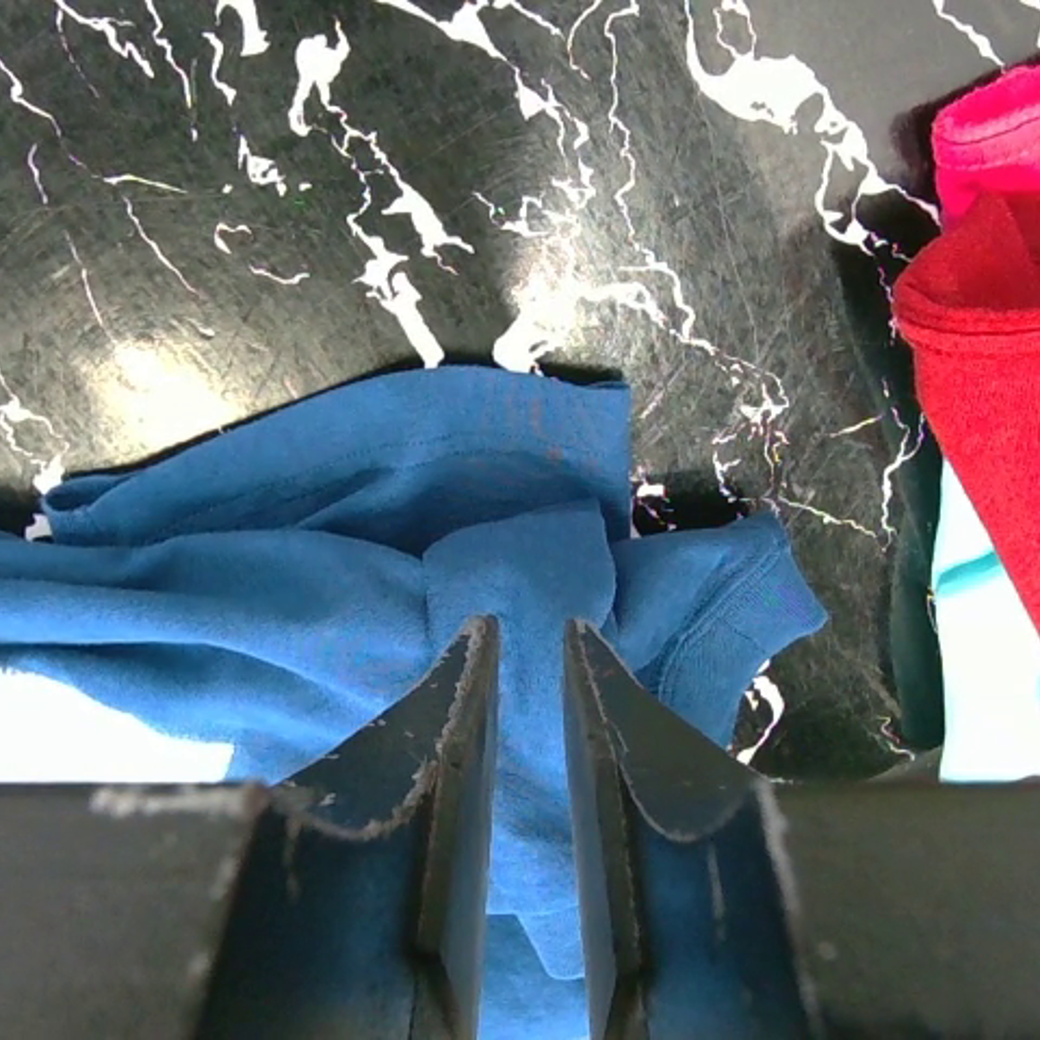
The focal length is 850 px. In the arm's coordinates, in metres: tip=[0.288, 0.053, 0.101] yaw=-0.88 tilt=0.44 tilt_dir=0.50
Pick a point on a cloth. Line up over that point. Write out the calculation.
Cloth: pixel (248, 594)
Going straight down, the gripper lands at: (501, 467)
Error right in the picture ≈ -0.064 m
Error up in the picture ≈ -0.022 m
Picture right, in the arm's axes = (cos(yaw), sin(yaw)) = (cos(-0.88), sin(-0.88)) = (0.637, -0.771)
Picture up, in the arm's axes = (-sin(yaw), cos(yaw)) = (0.771, 0.637)
Move = error right * picture right + error up * picture up = -0.064 * (0.637, -0.771) + (-0.022) * (0.771, 0.637) = (-0.058, 0.035) m
New position = tip + move = (0.288, 0.053) + (-0.058, 0.035) = (0.230, 0.088) m
Distance to move = sqrt((-0.058)^2 + 0.035^2) = 0.068 m
Already lined up (within 0.02 m)? 0.068 >= 0.02, so no
